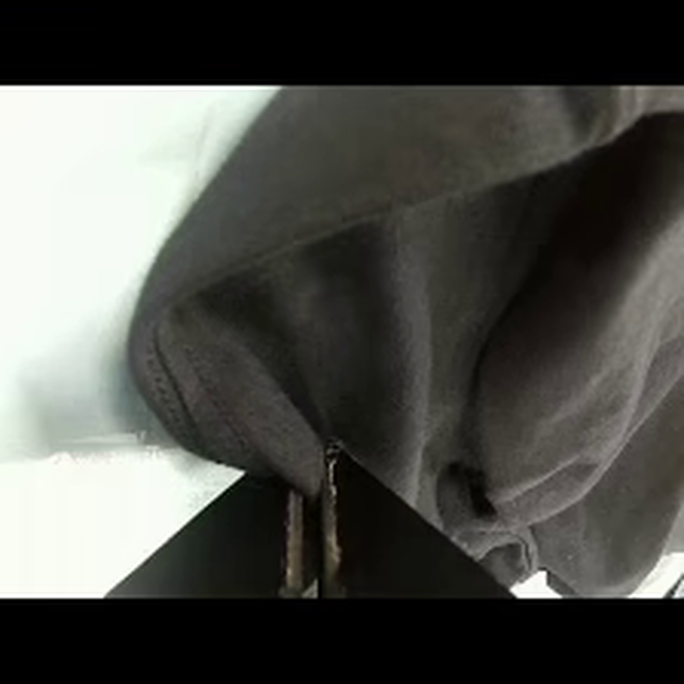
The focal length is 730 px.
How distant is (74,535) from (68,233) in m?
0.070

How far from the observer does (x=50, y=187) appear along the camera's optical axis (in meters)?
0.109

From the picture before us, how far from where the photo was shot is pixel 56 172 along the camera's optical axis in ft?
0.354

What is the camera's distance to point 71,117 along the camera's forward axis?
0.344ft

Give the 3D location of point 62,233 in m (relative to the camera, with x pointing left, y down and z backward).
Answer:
(0.040, -0.019, -0.114)

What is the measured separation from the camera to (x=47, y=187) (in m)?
0.108

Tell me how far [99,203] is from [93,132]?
11 mm

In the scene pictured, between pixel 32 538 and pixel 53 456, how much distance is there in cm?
2.1

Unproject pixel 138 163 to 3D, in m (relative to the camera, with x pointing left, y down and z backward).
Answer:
(0.028, -0.030, -0.114)

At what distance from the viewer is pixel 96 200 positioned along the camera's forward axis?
114mm

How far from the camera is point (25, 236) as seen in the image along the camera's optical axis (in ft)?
0.365

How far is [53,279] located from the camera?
118 millimetres

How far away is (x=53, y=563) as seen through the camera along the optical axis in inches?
6.07

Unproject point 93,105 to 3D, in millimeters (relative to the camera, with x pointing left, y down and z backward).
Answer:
(33, -36, -106)

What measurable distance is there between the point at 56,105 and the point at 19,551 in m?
0.090

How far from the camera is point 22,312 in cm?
11.9
